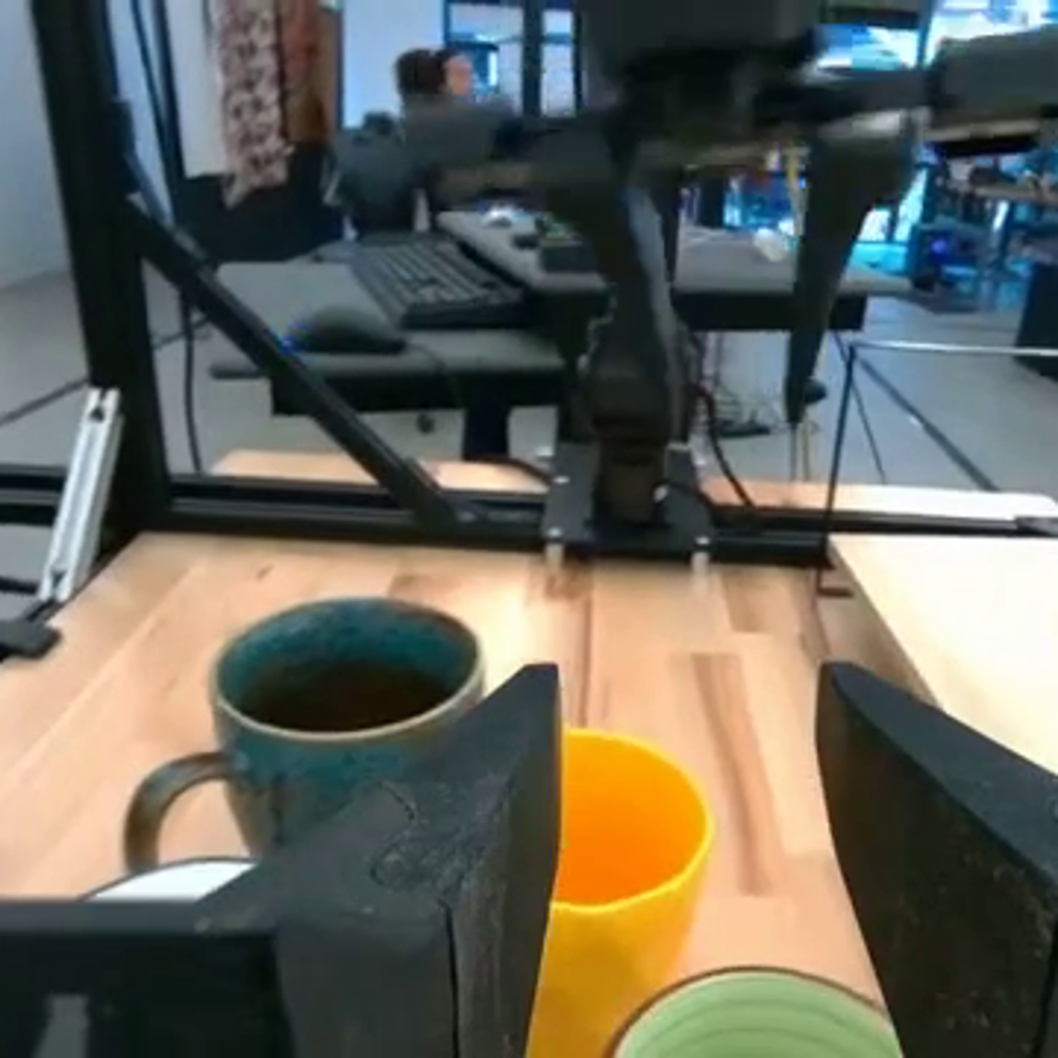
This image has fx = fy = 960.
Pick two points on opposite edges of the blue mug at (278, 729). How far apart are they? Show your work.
True size: about 14.0 cm
Opposite edges: (125, 826), (453, 619)
Apparent size = sqrt((453 - 125)^2 + (826 - 619)^2) = 388 px
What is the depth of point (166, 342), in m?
0.735
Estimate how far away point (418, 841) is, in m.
0.065
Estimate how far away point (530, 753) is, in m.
0.081
